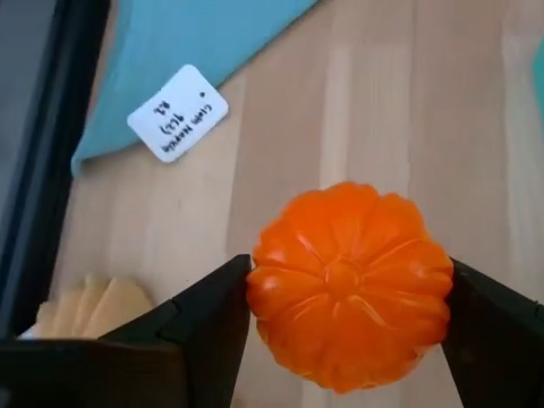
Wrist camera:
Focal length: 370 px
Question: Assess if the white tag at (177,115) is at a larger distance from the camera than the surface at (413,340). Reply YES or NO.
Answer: YES

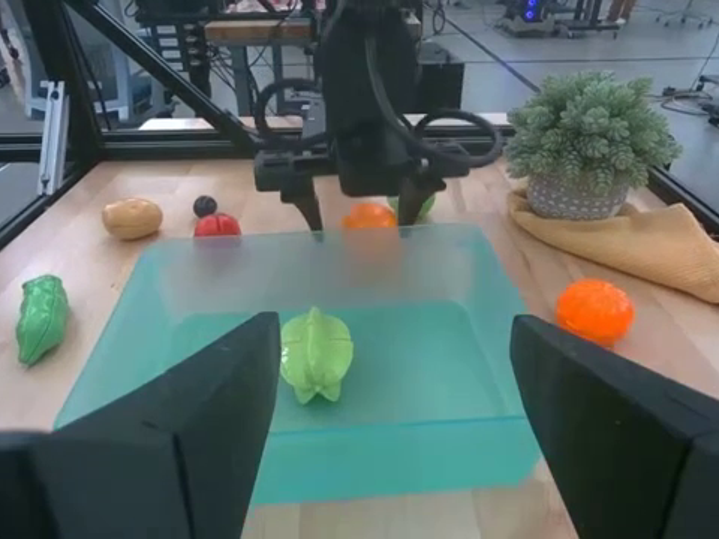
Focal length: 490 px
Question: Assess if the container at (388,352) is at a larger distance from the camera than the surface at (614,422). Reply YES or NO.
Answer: YES

